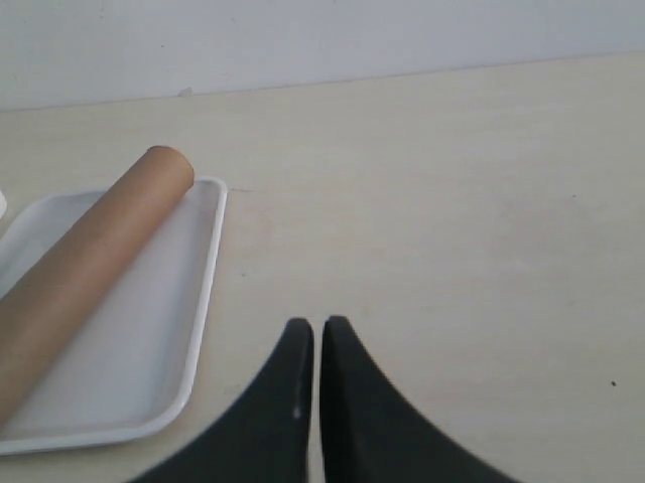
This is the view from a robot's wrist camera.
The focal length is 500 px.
1. How far is the brown tube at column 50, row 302 in front of your fingers, counting only the gripper's forward direction?
approximately 7.4 inches
2. To get my fingers lined up with the tray at column 119, row 382, which way and how far do I move sideways?
5.0 inches left
3. Is the brown tube on the left or right of the gripper as seen in the photo?
left
